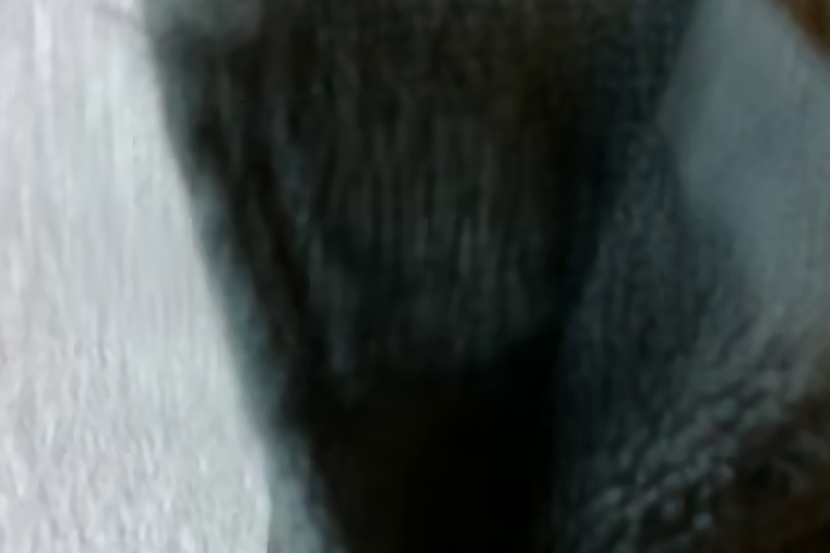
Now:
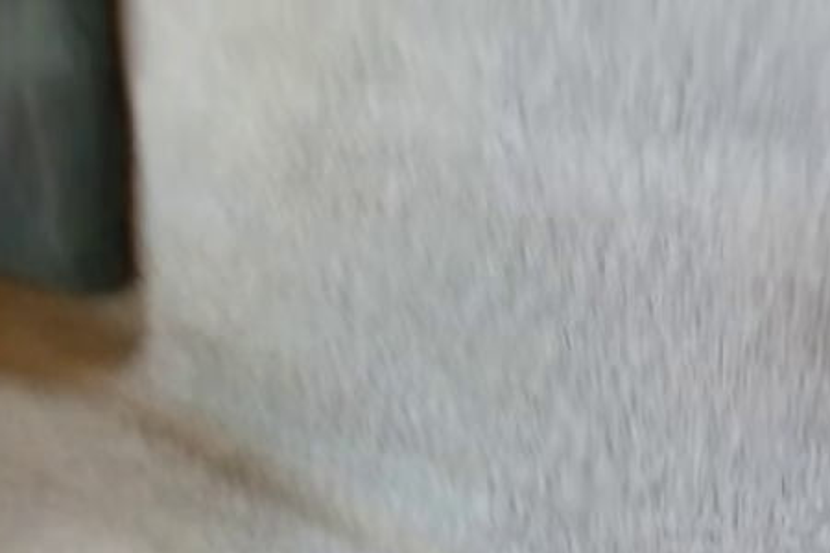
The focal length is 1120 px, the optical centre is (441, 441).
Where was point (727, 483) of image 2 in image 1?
[83, 487]
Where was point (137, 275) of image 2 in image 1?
out of view
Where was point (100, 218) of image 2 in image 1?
out of view
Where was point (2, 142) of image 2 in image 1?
out of view
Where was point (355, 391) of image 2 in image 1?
out of view
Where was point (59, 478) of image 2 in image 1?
out of view
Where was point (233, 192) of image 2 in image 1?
out of view
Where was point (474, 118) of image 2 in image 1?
out of view
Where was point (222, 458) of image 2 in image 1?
out of view
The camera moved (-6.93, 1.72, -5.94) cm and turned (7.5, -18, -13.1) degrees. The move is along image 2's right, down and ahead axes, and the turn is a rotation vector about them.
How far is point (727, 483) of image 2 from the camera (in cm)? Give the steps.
In image 1: (83, 487)
Lens distortion: small
With the camera's turn undone = (83, 487) rotated by (-7.5, 18, 13.1) degrees = (425, 589)
Shift in x = 425 - 727 = -302 px
Pixels from centre = 425 - 441 = -16 px
Depth = (focal length * move right - pixels from centre * move ahead) / shift = (1120 * (-6.93) - (-16) * (-5.94)) / (-302) = (-7761.6 - 95.04) / (-302) = -7856.64 / (-302) = 26.0 cm
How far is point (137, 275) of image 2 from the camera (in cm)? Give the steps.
In image 1: out of view, so can't triangulate
Depth: about 39.5 cm
